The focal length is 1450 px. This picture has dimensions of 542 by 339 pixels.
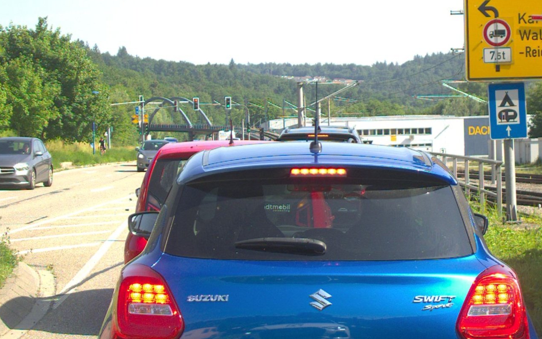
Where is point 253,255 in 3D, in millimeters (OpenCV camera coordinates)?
(-67, 322, 5502)

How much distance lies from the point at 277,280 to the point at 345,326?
297mm

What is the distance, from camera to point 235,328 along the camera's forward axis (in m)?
5.24

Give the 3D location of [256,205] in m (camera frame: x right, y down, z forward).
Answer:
(-0.06, 0.16, 6.40)

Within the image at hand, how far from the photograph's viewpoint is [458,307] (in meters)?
5.31

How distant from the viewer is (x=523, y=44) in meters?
19.2

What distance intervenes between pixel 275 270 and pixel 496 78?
14.2 m

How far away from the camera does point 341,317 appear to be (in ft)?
17.2

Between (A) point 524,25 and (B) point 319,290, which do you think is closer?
(B) point 319,290

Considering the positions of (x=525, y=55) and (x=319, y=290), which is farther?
(x=525, y=55)

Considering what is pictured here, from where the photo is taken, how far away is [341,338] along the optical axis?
523cm

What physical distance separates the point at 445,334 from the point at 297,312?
1.75ft

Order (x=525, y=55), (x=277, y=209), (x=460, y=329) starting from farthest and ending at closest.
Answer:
1. (x=525, y=55)
2. (x=277, y=209)
3. (x=460, y=329)

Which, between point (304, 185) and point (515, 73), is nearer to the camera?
point (304, 185)

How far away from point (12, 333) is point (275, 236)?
493 centimetres

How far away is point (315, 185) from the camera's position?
5579 millimetres

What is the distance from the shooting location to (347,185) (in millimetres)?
5571

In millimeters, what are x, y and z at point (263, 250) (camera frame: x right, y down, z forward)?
(-27, 296, 5362)

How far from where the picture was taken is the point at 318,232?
17.6 ft

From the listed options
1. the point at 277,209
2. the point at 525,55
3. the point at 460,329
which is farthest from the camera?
the point at 525,55

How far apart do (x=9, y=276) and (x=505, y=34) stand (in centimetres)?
841

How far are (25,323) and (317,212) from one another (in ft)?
21.6

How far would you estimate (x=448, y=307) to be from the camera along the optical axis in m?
5.31
